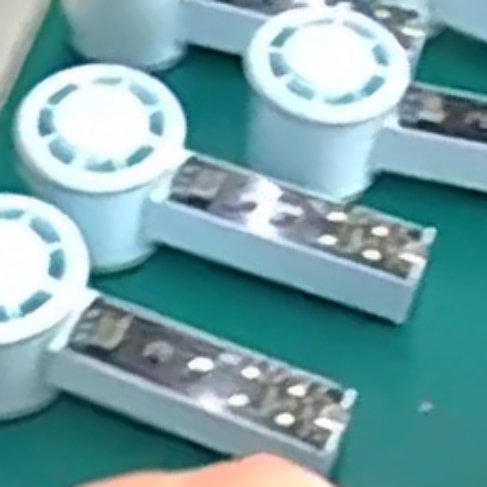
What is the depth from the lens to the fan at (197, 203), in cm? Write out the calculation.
Edges: (16, 110), (404, 322)
True size across the line of sight ~ 16.2 cm
Apparent size = sqrt((404 - 16)**2 + (322 - 110)**2) = 442 px
Focal length ~ 1370 px
Depth = focal length * true size / apparent size = 1370 * 16.2 / 442 = 50.2 cm
